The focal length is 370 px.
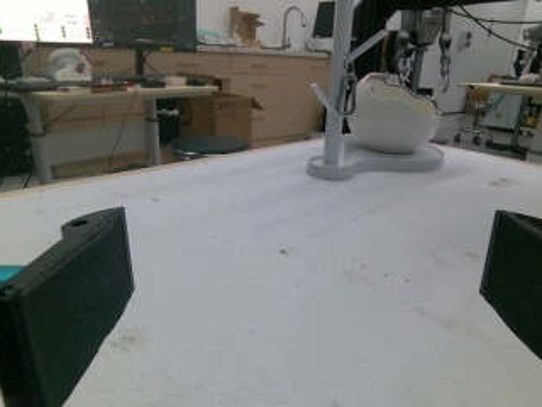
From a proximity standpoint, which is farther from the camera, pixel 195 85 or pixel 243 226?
pixel 195 85

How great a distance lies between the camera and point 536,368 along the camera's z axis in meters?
0.179

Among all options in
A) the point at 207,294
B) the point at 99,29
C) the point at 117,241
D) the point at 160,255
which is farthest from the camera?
the point at 99,29

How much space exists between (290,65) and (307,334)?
3.254m

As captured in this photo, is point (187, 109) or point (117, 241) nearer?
point (117, 241)

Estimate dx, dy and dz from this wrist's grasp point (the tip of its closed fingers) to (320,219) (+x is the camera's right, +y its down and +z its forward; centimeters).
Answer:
(3.6, 0.7, 22.3)

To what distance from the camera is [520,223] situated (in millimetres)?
83

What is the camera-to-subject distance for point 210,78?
86.91 inches

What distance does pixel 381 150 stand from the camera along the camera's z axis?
1.764 feet

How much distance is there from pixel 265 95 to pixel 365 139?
105.42 inches

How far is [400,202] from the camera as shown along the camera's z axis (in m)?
0.387

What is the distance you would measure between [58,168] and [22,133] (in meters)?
0.658

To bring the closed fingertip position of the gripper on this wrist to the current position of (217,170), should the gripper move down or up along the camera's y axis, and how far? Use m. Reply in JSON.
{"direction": "up", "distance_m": 0.049}

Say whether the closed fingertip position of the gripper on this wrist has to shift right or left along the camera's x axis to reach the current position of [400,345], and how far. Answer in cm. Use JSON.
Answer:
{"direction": "right", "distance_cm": 5.8}

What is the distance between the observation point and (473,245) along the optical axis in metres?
0.302

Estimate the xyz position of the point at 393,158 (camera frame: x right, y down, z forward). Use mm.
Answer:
(170, -62, 508)

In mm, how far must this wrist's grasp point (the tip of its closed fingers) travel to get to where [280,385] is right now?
89

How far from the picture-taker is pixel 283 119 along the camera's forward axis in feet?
10.811

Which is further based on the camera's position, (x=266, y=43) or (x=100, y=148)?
(x=266, y=43)

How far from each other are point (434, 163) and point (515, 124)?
12.995 ft

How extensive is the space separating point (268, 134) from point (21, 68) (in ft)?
6.650

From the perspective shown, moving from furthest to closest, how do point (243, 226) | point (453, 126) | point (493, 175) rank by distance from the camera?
1. point (453, 126)
2. point (493, 175)
3. point (243, 226)

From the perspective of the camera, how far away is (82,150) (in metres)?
1.891

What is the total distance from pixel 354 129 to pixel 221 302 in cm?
39.7

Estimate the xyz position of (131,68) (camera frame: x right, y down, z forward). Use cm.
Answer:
(-81.6, -78.7, 213.7)

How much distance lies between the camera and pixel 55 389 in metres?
0.062

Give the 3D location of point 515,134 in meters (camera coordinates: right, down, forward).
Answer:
(2.441, -0.684, 3.648)
